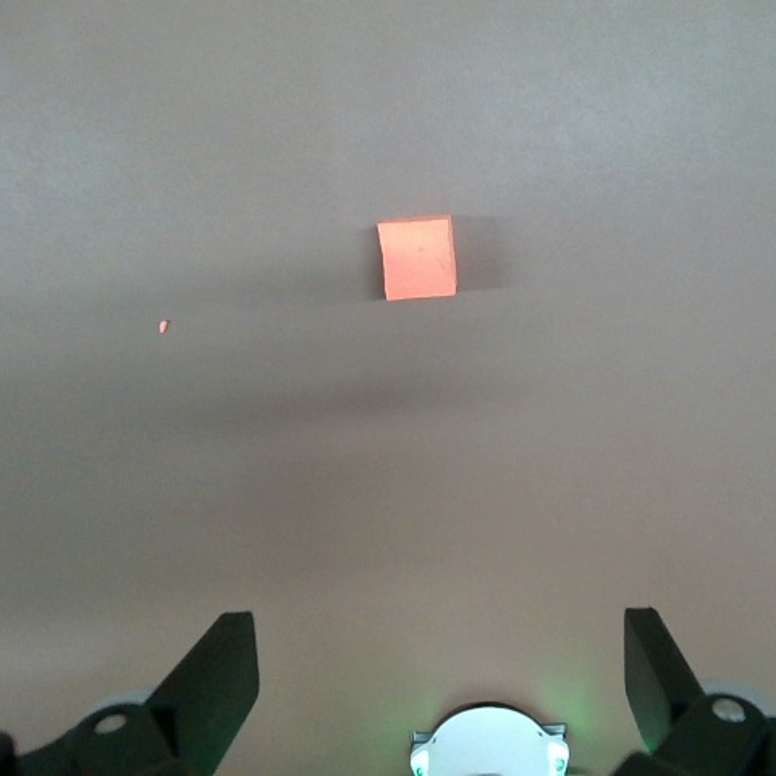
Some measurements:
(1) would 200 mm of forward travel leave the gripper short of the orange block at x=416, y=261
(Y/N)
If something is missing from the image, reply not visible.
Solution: Y
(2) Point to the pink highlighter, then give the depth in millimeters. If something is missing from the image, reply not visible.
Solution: not visible
